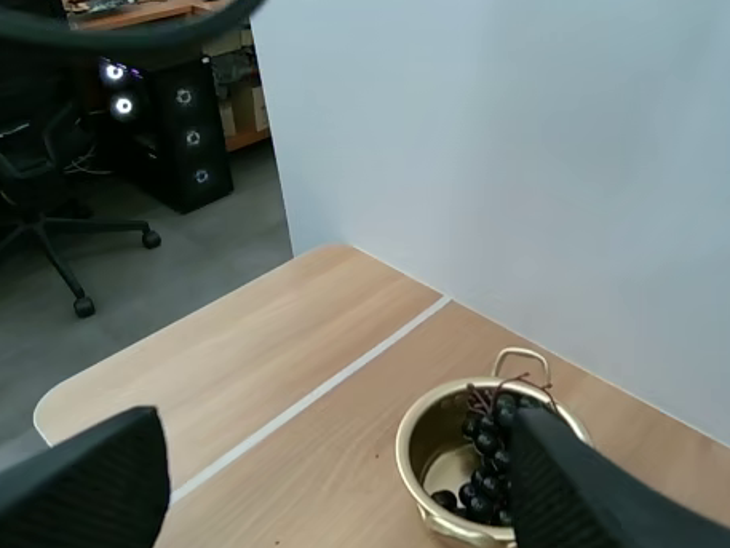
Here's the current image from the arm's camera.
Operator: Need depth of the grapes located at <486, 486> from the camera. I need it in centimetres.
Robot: About 51.5 centimetres
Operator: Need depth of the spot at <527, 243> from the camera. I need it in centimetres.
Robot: About 66.2 centimetres
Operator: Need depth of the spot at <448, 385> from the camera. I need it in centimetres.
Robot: About 57.7 centimetres
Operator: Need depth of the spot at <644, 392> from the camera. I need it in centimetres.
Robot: About 63.4 centimetres
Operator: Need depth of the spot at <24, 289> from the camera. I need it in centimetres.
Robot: About 219.7 centimetres
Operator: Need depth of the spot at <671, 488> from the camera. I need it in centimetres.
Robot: About 55.2 centimetres
